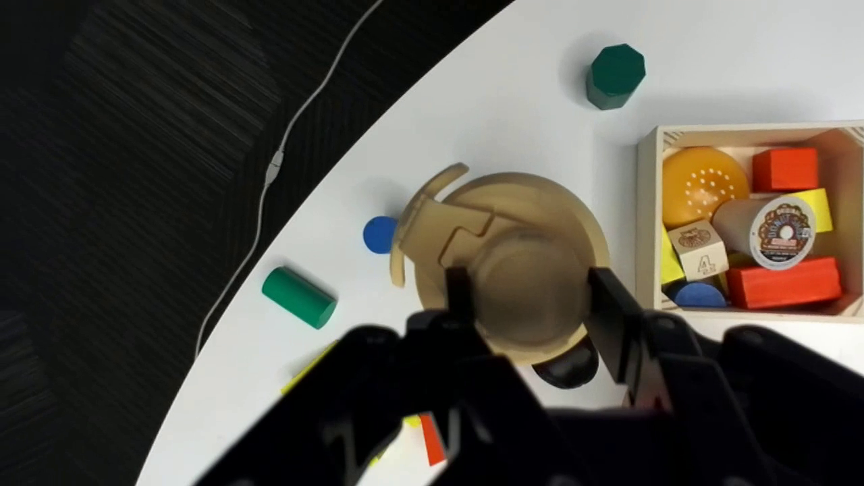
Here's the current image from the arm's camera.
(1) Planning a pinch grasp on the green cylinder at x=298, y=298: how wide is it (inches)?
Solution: 1.2 in
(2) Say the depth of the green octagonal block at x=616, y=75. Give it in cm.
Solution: 36.3 cm
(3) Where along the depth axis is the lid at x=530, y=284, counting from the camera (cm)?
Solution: 15.9 cm
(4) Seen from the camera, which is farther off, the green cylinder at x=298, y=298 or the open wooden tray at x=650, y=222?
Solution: the green cylinder
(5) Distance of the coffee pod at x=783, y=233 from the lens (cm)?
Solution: 32.6 cm
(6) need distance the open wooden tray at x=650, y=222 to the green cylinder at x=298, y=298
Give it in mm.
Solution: 279 mm
